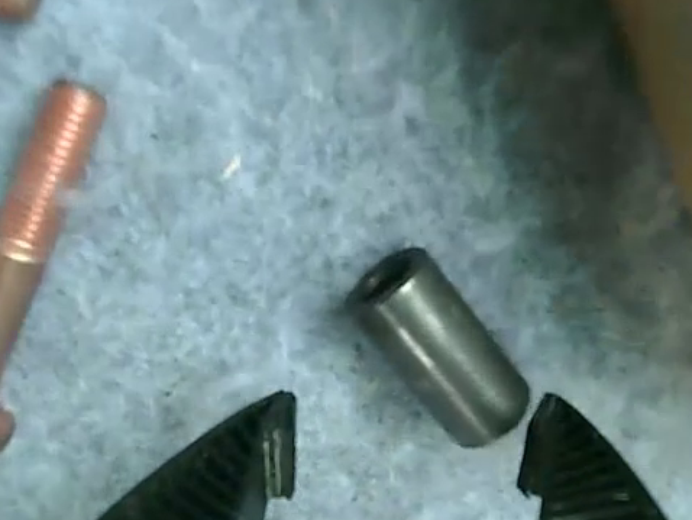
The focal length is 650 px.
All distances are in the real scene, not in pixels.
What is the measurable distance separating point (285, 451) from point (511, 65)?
0.074 metres

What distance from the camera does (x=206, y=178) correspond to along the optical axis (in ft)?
0.374

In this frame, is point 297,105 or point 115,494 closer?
point 297,105

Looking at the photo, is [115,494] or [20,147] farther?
[115,494]

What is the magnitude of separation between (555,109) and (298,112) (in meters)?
0.043

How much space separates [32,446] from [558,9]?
0.126 meters

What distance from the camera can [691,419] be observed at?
0.131m

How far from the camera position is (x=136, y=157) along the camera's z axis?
11.3 centimetres

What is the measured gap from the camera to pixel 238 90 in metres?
0.110

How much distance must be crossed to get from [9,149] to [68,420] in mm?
53

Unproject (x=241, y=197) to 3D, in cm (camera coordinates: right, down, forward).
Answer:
(-1.8, -1.1, 11.5)

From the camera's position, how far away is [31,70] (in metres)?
0.108

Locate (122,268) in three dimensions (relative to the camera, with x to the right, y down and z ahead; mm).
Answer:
(-41, 2, 119)

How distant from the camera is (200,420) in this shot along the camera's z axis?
129mm

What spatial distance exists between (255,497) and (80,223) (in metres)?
0.056

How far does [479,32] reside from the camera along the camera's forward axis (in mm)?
108

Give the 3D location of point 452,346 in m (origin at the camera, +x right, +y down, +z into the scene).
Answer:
(0.018, 0.015, 0.109)

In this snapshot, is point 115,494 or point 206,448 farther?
point 115,494

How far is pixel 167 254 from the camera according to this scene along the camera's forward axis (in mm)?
118

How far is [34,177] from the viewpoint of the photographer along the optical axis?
4.20 inches
